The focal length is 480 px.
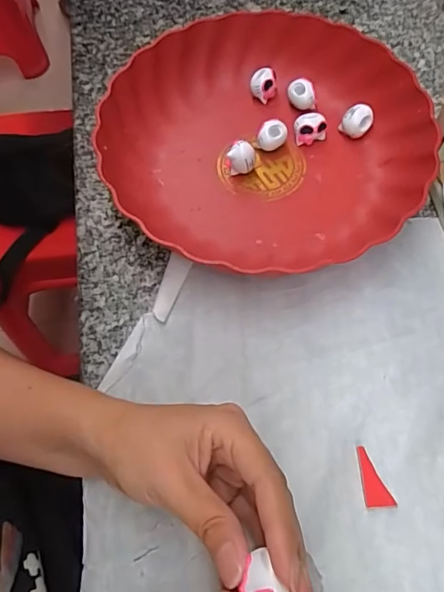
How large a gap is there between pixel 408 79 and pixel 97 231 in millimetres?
268

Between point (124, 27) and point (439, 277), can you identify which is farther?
point (124, 27)

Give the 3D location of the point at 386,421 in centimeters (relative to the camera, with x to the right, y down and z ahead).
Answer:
(10.1, 7.7, 29.5)

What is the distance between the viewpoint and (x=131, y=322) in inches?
13.12

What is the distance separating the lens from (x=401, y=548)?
268 mm

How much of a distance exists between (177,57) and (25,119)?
0.506 metres

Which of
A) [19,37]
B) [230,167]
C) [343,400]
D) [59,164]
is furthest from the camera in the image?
[19,37]

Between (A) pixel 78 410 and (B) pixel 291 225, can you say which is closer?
(A) pixel 78 410

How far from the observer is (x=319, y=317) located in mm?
324

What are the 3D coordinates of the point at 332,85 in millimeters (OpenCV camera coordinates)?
(95, -182, 404)

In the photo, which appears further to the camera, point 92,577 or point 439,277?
point 439,277

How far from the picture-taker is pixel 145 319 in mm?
332

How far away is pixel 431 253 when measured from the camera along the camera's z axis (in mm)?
345

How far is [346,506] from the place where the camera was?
0.278m

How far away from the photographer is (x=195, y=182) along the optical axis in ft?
1.241

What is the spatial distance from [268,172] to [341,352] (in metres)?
0.158

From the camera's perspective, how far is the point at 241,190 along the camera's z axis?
1.234ft

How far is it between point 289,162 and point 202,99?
4.12 inches

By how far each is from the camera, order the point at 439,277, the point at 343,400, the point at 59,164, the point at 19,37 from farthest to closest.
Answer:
the point at 19,37 → the point at 59,164 → the point at 439,277 → the point at 343,400

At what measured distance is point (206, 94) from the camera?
42.0 cm

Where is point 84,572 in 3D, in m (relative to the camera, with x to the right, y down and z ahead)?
(-0.076, 0.153, 0.271)

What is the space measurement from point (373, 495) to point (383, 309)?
11.9 cm

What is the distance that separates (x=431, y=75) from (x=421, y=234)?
18.1cm
